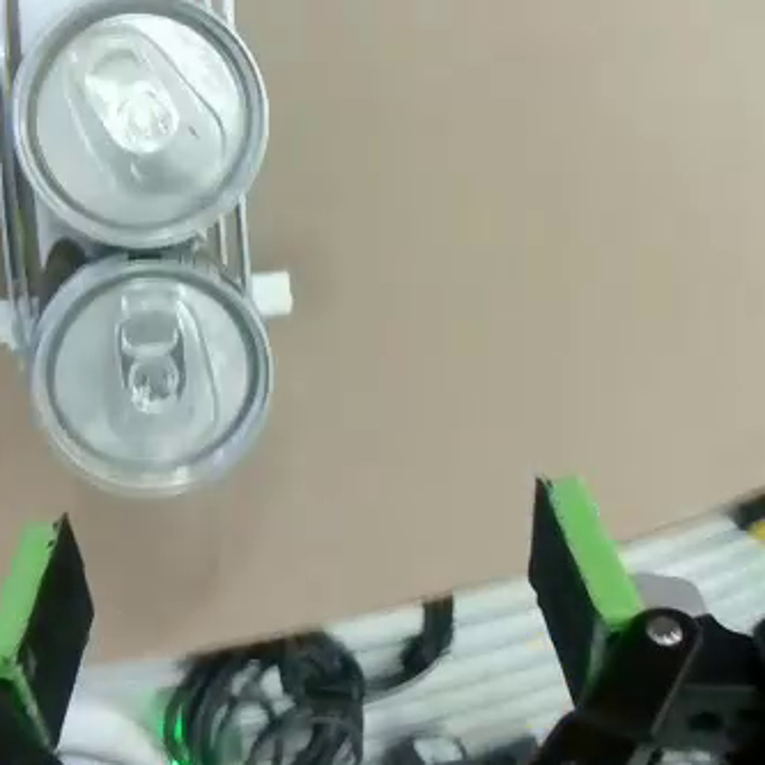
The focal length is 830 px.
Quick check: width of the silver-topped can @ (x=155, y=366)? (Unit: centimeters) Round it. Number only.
5
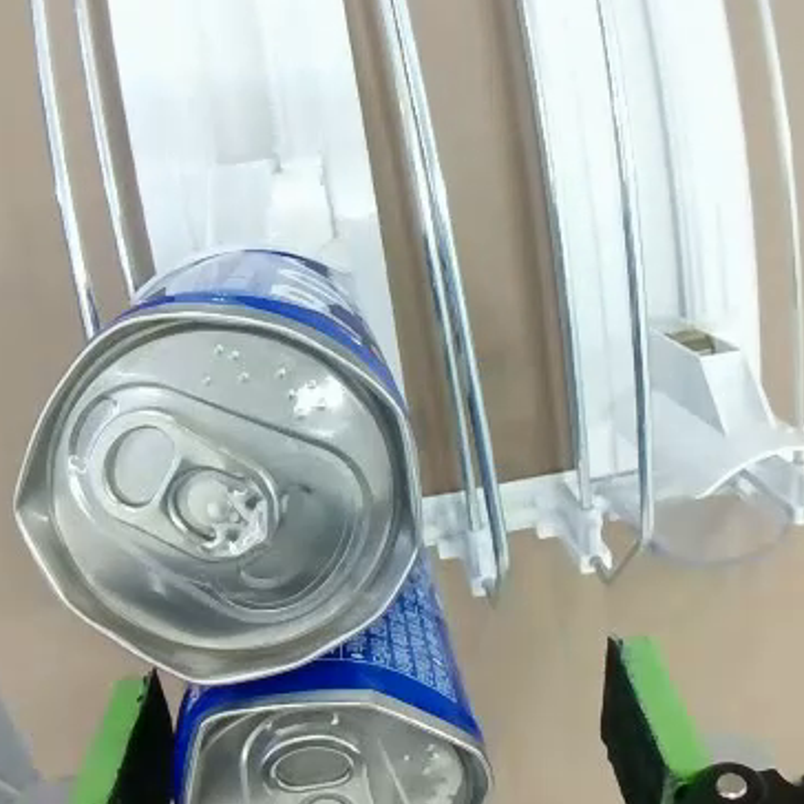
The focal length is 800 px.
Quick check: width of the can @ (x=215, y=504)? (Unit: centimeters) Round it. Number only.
5
